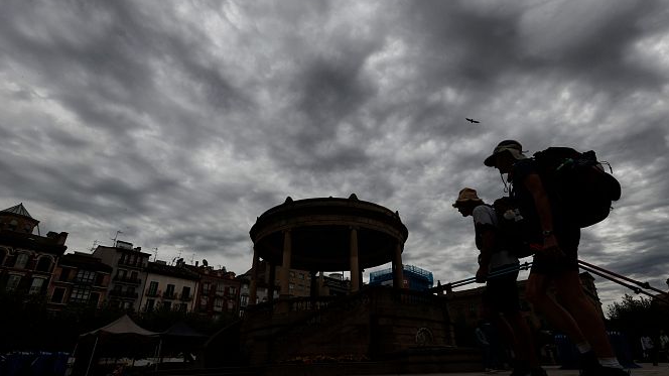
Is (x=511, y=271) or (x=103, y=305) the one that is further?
(x=103, y=305)

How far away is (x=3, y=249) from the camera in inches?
1788

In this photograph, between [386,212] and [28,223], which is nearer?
[386,212]

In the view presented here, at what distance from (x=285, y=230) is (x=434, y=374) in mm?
12325

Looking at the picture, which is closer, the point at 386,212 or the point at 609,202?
the point at 609,202

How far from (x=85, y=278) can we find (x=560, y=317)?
2437 inches

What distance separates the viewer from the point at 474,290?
186 ft

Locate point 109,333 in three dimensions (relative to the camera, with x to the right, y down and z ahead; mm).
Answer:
(-10544, 6826, 16424)

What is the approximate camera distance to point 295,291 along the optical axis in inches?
2849

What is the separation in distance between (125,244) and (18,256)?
13815 mm

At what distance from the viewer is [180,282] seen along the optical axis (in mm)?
59583

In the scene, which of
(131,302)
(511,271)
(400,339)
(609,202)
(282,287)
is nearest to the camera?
(609,202)

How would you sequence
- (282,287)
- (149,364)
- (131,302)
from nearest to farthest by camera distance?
1. (282,287)
2. (149,364)
3. (131,302)

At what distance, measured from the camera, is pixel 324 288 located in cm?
6676

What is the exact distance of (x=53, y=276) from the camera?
47997mm

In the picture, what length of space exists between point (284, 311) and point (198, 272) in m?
54.0

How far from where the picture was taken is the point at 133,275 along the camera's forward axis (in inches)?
2173

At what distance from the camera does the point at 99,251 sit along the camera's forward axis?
2255 inches

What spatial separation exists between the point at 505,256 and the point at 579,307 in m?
1.67

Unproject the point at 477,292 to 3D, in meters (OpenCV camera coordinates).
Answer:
(23.19, 17.06, 55.72)

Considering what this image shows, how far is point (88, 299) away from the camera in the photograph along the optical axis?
48.2 metres

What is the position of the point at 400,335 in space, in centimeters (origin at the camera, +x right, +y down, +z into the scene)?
(272, 605, 1414)

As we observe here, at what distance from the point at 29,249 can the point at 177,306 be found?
21.2m
